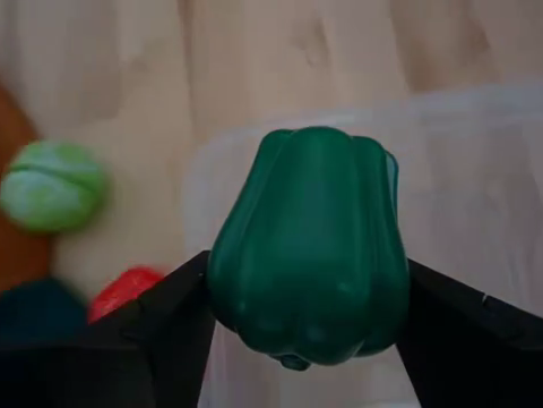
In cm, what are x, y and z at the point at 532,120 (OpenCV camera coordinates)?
(14.1, -4.5, 19.9)

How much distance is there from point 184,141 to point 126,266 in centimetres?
8.0

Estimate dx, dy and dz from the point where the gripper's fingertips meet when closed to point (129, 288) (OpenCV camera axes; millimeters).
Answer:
(-66, 14, 36)

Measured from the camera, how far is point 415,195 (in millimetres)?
195

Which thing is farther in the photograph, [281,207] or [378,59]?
[378,59]

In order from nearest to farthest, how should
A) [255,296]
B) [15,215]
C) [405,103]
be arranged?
1. [255,296]
2. [15,215]
3. [405,103]

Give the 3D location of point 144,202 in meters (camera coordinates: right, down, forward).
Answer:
(-0.074, -0.001, 0.212)

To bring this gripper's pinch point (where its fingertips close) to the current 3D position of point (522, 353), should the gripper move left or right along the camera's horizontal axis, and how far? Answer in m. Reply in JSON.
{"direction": "right", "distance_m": 0.029}

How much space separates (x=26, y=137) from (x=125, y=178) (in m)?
0.07

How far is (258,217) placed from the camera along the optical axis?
0.270ft

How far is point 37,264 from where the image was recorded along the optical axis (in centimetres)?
20.3

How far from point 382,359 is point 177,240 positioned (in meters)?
0.12

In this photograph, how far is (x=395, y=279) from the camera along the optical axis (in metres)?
0.08

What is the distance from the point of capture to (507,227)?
186 mm

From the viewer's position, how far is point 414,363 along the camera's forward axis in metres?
0.09

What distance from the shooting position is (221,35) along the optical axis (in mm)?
236

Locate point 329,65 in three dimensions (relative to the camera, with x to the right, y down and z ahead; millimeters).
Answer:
(35, -84, 222)

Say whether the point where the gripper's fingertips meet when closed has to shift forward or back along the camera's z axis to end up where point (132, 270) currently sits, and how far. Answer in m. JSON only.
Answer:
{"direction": "forward", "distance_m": 0.044}

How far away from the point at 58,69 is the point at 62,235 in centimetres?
11.5

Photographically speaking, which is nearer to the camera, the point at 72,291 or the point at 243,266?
the point at 243,266

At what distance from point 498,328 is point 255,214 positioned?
0.05m

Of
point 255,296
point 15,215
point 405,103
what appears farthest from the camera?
point 405,103

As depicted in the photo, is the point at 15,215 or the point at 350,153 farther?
the point at 15,215

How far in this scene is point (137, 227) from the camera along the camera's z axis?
0.21 meters

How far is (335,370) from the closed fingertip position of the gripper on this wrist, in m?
0.09

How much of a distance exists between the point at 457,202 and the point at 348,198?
0.14 meters

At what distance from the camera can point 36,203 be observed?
183mm
